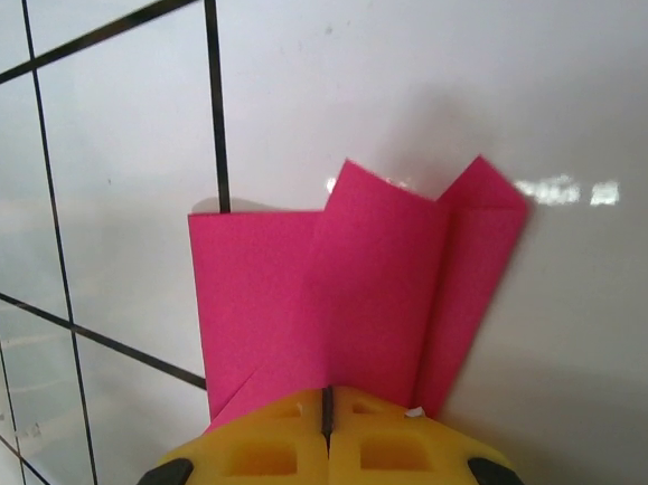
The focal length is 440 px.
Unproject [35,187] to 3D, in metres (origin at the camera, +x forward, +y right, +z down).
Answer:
(0.175, -0.116, -0.022)

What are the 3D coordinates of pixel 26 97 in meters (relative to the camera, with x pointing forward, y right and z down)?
(0.166, -0.113, -0.055)

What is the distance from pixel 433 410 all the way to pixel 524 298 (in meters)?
0.027

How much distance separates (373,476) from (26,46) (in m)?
0.184

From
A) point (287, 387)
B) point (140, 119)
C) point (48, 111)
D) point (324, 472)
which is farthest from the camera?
point (48, 111)

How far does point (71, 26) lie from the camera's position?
137 millimetres

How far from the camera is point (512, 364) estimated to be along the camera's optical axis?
0.071 meters

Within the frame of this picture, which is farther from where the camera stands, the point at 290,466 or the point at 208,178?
the point at 208,178

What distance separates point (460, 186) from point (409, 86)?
19 millimetres

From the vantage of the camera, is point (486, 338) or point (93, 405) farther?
point (93, 405)

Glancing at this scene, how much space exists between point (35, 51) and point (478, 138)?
0.532 feet

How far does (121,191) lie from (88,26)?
0.050 metres

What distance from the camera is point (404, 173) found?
0.252 feet

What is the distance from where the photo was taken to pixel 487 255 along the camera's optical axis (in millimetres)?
68

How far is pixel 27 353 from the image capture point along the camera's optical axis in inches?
8.43

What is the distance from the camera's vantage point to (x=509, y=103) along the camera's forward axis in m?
0.065

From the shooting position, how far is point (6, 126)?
0.183 metres

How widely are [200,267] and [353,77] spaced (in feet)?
0.193

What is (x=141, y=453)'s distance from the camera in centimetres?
15.6

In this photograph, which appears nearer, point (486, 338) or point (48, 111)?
point (486, 338)

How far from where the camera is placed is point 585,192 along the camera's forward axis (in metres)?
0.061

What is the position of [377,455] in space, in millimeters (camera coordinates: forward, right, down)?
(71, 9, 34)

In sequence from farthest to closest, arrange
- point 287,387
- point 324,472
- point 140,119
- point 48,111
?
point 48,111 > point 140,119 > point 287,387 > point 324,472
